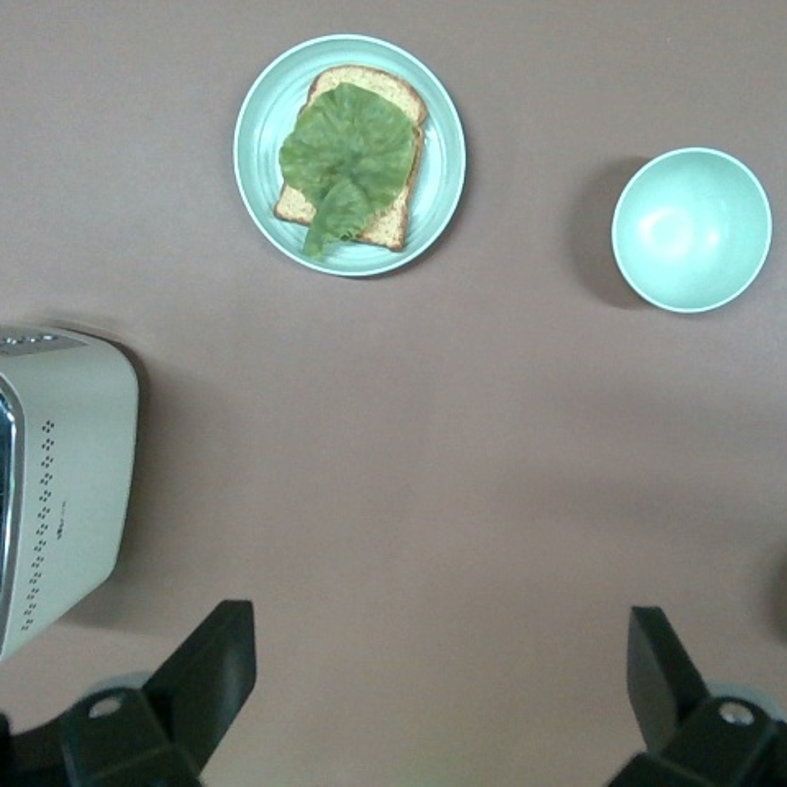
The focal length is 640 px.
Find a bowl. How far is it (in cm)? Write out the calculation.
Location: (694, 217)
Edges: (691, 148), (691, 312)
Size in the image = 312 - 148 = 164 px
True size ~ 13.7 cm
Depth = focal length * true size / size in the image = 640 * 13.7 / 164 = 53.5 cm
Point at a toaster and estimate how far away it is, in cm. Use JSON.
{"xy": [45, 397], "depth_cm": 45.4}
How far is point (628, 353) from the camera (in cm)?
60.1
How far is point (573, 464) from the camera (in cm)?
61.8
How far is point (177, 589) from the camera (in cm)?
63.2
